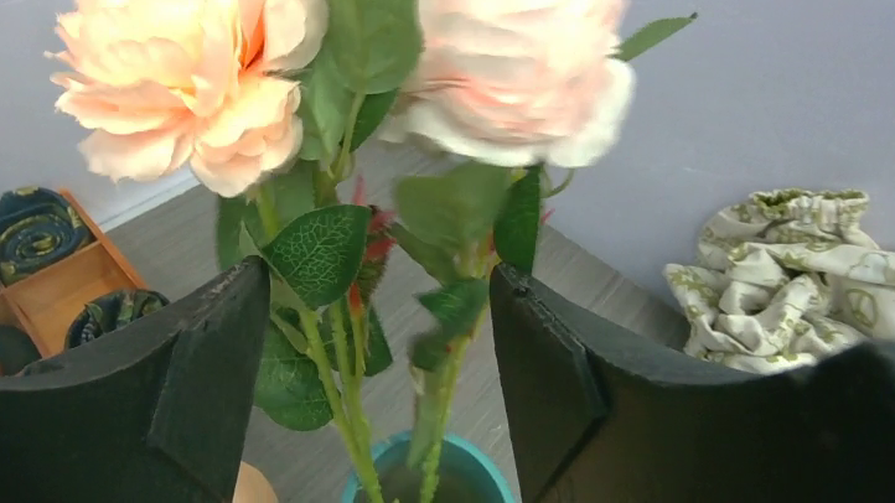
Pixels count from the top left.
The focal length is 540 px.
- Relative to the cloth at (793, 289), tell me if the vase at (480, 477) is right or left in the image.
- Left
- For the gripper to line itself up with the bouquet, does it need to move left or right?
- Left
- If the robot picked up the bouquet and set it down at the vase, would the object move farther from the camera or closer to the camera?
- Farther
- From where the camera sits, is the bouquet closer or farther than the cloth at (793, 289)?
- Closer
